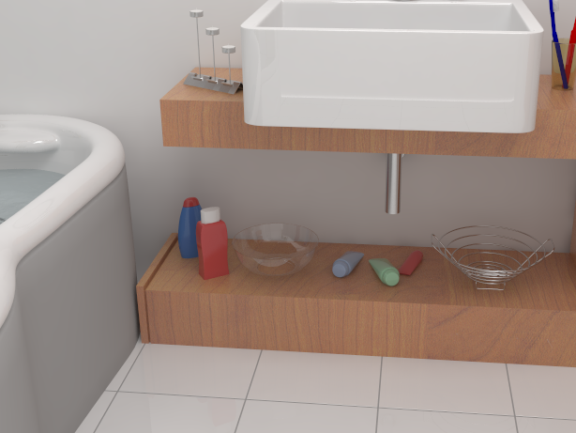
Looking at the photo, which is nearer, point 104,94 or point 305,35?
point 305,35

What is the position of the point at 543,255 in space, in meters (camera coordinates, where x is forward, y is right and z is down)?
(2.45, 0.76, 0.11)

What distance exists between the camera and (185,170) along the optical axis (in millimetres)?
2539

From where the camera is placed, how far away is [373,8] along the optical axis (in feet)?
6.99

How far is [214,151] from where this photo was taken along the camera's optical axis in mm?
2501

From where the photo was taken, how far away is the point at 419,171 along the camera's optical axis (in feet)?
7.97

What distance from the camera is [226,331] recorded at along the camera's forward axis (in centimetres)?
232

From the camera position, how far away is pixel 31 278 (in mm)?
1753

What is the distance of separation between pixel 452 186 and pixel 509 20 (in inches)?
21.4

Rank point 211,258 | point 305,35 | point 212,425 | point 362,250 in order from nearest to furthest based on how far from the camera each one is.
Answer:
point 305,35 → point 212,425 → point 211,258 → point 362,250

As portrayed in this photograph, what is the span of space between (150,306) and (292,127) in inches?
26.2

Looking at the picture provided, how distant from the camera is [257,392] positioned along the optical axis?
2.14 meters

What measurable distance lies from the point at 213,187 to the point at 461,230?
0.76m

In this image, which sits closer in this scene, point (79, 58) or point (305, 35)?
point (305, 35)

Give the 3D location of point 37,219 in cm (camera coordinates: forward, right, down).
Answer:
(179, -53, 1)

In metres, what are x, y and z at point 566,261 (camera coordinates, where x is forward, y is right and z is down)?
(2.40, 0.81, 0.13)

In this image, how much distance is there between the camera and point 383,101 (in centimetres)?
180

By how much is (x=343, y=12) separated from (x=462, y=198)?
0.67m

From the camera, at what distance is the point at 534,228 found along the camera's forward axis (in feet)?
8.03

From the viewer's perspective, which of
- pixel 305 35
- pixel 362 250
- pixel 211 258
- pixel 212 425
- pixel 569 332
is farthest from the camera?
pixel 362 250

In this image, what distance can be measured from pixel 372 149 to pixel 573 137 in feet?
1.58

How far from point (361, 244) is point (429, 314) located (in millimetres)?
407

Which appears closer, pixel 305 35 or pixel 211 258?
pixel 305 35
